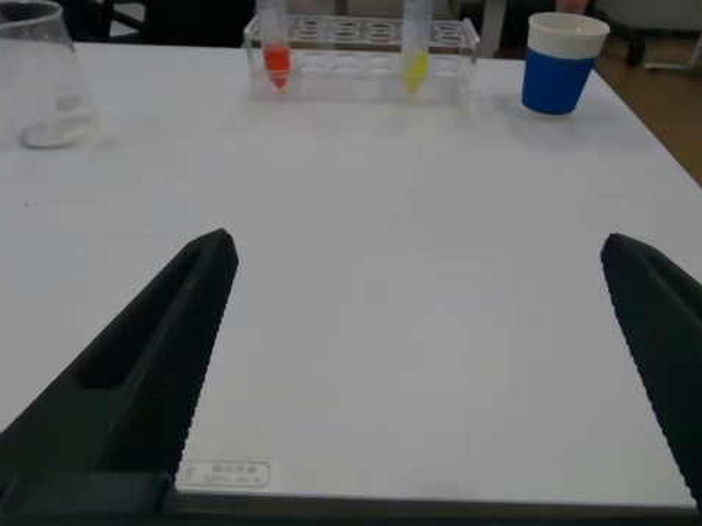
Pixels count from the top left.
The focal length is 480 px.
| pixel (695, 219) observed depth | 36 centimeters |
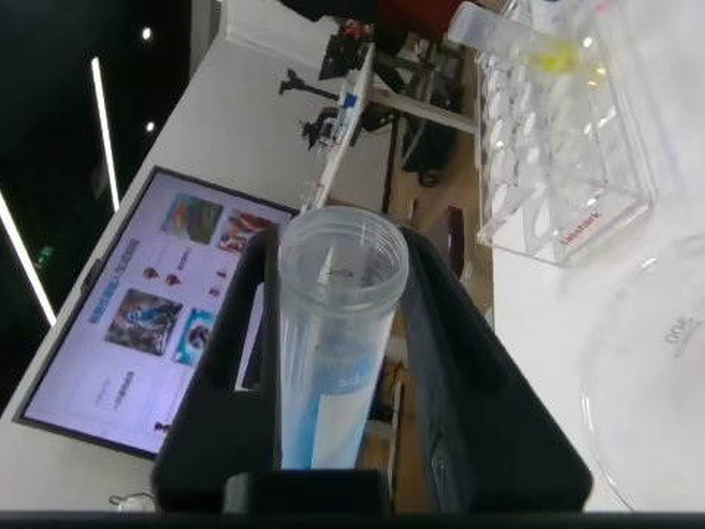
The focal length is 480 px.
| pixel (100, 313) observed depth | 268 centimeters |
